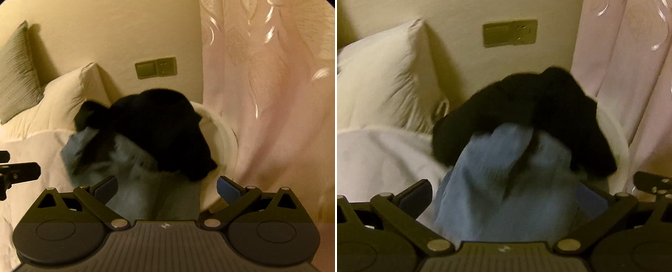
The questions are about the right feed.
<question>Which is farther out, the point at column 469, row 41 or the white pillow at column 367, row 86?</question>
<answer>point at column 469, row 41</answer>
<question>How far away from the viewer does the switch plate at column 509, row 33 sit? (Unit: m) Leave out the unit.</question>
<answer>0.652</answer>
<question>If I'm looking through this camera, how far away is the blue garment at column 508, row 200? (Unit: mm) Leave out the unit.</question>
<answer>344</answer>
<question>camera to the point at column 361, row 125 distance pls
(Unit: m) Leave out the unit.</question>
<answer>0.465</answer>
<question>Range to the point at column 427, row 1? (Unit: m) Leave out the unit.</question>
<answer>0.499</answer>
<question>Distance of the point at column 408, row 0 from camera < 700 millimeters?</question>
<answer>yep</answer>
